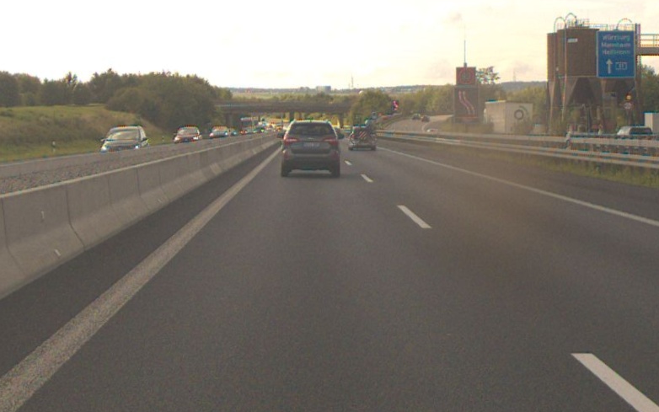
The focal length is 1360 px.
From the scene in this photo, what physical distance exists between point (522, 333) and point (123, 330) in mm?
3006

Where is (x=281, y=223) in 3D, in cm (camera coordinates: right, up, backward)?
(-77, -26, -2186)

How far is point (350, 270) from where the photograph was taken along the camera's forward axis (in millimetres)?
14720

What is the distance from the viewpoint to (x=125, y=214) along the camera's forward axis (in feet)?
68.2

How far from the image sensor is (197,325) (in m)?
10.7

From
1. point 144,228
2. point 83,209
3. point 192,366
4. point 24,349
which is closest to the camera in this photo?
point 192,366

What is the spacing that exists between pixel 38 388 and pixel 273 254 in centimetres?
840

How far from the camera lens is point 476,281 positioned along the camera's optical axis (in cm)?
1363

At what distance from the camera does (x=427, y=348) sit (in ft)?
31.8

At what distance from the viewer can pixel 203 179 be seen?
35540 mm

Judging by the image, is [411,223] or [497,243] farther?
[411,223]

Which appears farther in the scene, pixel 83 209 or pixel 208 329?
pixel 83 209

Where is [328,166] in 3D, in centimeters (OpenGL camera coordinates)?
(-5, 114, -4137)

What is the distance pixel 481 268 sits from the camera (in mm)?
15055

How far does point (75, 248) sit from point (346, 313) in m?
5.33

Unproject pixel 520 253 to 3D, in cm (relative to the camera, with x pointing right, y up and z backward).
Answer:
(236, -55, -1684)

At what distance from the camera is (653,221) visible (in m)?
22.7

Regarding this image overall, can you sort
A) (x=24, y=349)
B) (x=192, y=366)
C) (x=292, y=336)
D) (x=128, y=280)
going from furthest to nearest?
1. (x=128, y=280)
2. (x=292, y=336)
3. (x=24, y=349)
4. (x=192, y=366)

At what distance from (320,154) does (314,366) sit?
104 feet

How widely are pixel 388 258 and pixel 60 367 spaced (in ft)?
25.8

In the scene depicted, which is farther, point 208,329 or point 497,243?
point 497,243

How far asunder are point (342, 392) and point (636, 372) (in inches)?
79.9

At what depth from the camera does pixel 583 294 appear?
41.8 feet
